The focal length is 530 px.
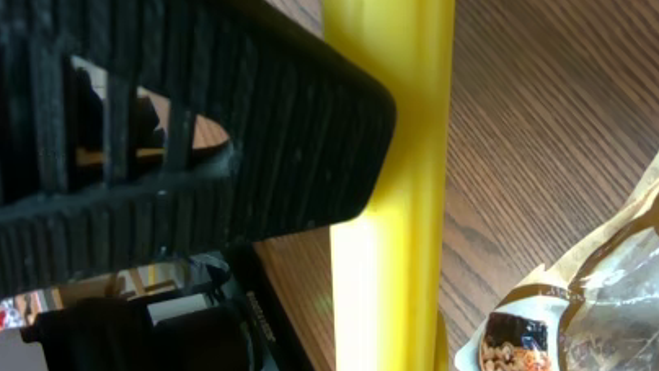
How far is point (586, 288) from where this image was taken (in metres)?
0.189

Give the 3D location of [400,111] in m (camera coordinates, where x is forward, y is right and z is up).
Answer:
(0.063, 0.009, 0.009)

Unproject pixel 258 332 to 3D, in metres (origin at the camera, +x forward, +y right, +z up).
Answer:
(0.408, -0.053, -0.112)

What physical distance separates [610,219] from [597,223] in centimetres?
2.4

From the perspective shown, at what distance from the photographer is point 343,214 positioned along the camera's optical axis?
0.202ft

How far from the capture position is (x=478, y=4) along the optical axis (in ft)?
0.817

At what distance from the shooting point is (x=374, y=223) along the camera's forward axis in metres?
0.068

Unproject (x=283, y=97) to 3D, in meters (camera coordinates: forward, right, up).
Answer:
(0.052, -0.004, 0.008)

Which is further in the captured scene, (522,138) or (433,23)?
(522,138)

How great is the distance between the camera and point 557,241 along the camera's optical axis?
22.1 centimetres

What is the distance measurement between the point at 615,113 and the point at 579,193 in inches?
1.39

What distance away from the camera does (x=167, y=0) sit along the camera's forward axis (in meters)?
0.045

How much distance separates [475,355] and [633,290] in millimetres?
69

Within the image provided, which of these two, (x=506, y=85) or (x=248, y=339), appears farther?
(x=248, y=339)

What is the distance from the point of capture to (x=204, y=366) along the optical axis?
0.381 metres

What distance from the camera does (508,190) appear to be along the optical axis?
0.790 ft

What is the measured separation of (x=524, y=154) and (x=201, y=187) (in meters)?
0.205

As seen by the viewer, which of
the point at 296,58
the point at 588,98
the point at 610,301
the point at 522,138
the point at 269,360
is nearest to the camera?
the point at 296,58

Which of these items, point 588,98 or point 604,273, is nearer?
point 604,273

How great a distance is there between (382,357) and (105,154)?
4.4 centimetres

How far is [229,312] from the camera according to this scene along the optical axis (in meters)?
0.407

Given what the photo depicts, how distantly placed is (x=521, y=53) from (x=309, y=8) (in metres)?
0.174

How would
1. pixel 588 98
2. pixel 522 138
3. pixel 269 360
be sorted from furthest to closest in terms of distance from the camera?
pixel 269 360
pixel 522 138
pixel 588 98
